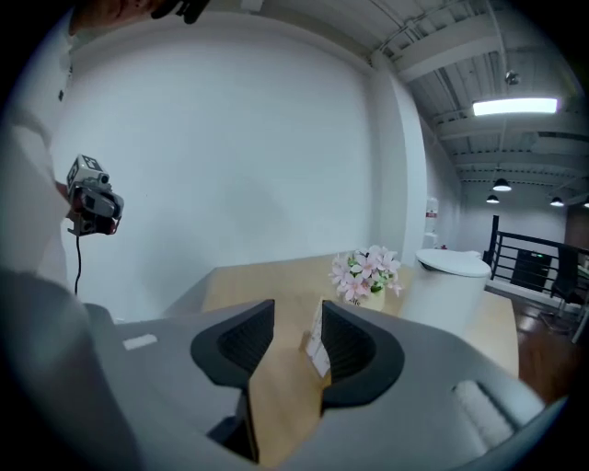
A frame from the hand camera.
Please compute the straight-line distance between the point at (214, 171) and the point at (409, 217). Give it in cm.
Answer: Close to 128.4 centimetres.
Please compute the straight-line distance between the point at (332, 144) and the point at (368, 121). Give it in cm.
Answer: Close to 51.7 centimetres.
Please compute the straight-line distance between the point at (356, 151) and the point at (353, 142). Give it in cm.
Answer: Close to 7.1 centimetres.
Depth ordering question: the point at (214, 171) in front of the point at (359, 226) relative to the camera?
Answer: yes
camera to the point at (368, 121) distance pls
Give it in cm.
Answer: Maybe 89.4 centimetres.
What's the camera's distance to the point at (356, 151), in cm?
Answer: The camera is 87.8 centimetres from the point at (356, 151).
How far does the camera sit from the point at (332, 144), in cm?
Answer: I'd say 79.9 centimetres.
